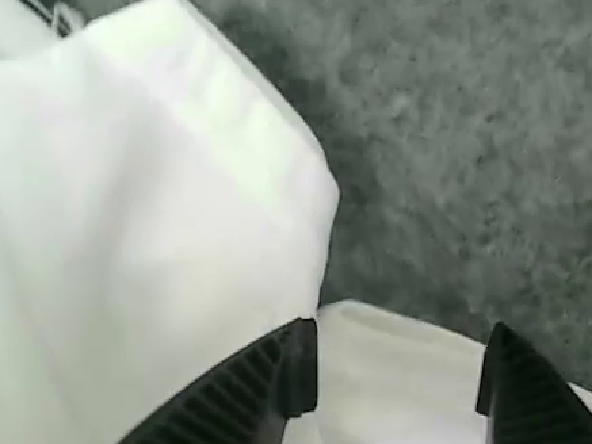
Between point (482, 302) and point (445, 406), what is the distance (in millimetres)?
30

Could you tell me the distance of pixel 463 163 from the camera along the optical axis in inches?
5.67

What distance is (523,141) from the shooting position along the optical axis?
0.465ft

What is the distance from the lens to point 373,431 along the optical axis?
155 mm

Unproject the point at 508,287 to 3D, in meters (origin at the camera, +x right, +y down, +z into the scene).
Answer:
(0.054, 0.017, 0.150)

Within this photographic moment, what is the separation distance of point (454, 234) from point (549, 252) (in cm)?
2.5

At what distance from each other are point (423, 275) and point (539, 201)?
3.4 centimetres

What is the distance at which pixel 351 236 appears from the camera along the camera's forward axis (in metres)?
0.150

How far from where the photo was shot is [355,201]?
148 millimetres

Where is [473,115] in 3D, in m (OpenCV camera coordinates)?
(0.042, -0.025, 0.141)

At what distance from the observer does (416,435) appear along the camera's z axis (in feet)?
0.513

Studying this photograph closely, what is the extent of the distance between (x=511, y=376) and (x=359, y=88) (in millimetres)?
72

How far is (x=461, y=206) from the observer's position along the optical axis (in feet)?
0.480

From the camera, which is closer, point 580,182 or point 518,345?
point 518,345

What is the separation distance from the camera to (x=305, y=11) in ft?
0.455

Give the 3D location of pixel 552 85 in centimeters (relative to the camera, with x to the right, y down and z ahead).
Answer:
(6.0, -3.2, 13.8)

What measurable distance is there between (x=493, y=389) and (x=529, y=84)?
0.238 feet

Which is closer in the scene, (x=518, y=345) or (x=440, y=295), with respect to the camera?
(x=518, y=345)

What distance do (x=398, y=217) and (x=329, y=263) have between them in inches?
0.82

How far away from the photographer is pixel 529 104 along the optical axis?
140 millimetres

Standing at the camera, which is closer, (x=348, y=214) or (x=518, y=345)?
(x=518, y=345)
